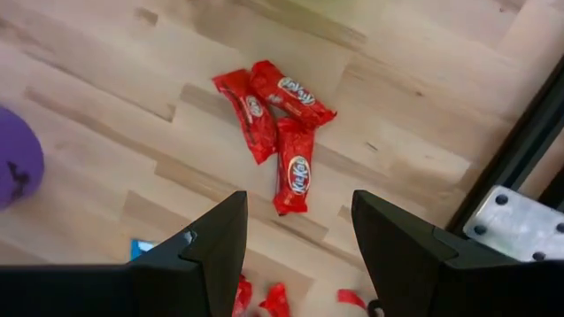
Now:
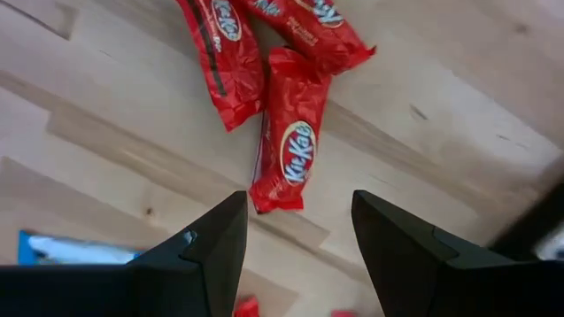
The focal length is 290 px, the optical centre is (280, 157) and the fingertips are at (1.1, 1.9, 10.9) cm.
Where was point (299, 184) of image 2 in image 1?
[302, 194]
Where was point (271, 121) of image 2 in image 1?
[281, 157]
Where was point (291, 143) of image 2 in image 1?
[294, 168]
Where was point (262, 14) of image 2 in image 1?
[272, 102]
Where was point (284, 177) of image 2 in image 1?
[292, 189]
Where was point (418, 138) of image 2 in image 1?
[374, 162]
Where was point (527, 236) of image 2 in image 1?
[461, 221]
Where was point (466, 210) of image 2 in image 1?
[416, 206]
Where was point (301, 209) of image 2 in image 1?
[306, 212]
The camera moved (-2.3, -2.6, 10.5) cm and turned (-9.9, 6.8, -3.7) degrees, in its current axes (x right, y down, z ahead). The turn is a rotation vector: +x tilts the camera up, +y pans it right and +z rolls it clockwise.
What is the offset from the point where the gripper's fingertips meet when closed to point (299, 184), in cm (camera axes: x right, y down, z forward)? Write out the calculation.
Match in image 1: (302, 194)
Lens distortion: small
With the camera's turn undone = (302, 194) rotated by (9.9, -6.8, 3.7) degrees = (267, 144)
Shift in y = 144 - 184 = -40 px
Pixels from centre = 144 - 157 = -13 px
Depth = (focal length * move down - pixels from centre * move ahead) / shift = (290 * (-2.6) - (-13) * 10.5) / (-40) = (-754 - (-136.5)) / (-40) = -617.5 / (-40) = 15.4 cm
Right of the camera = (x - centre x) * depth / focal length = (299 - 280) * 15.4 / 290 = 1.0 cm
Down from the camera = (y - centre y) * depth / focal length = (184 - 157) * 15.4 / 290 = 1.4 cm
Offset = (right, down, depth) - fingertips = (1.0, 1.4, 15.4) - (1.1, 1.9, 10.9) = (-0.1, -0.5, 4.5) cm
Between the fingers? no
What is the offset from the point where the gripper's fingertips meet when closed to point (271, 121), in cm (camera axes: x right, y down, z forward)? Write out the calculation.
Match in image 1: (281, 157)
Lens distortion: small
With the camera's turn undone = (281, 157) rotated by (9.9, -6.8, 3.7) degrees = (248, 105)
Shift in x = 248 - 271 = -23 px
Pixels from centre = 248 - 280 = -32 px
Depth = (focal length * move right - pixels from centre * move ahead) / shift = (290 * (-2.3) - (-32) * 10.5) / (-23) = (-667 - (-336)) / (-23) = -331 / (-23) = 14.4 cm
Right of the camera = (x - centre x) * depth / focal length = (271 - 280) * 14.4 / 290 = -0.4 cm
Down from the camera = (y - centre y) * depth / focal length = (121 - 157) * 14.4 / 290 = -1.8 cm
Offset = (right, down, depth) - fingertips = (-0.4, -1.8, 14.4) - (1.1, 1.9, 10.9) = (-1.5, -3.7, 3.5) cm
Between the fingers? no
